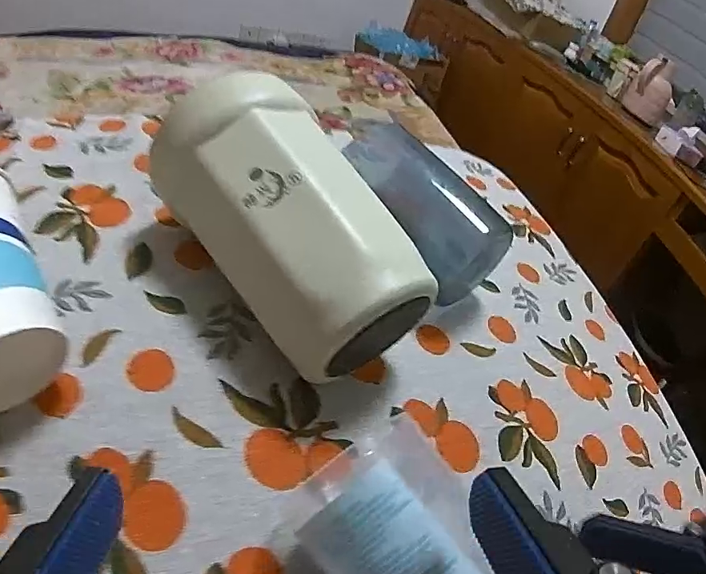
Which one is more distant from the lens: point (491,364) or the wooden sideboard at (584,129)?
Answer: The wooden sideboard at (584,129).
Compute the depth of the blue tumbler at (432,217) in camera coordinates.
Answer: Around 25.8 cm.
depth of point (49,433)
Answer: Around 15.5 cm.
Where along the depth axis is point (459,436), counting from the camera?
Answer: Around 22.5 cm.
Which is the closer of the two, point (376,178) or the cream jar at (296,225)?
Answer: The cream jar at (296,225).
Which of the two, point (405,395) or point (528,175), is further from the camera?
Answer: Point (528,175).
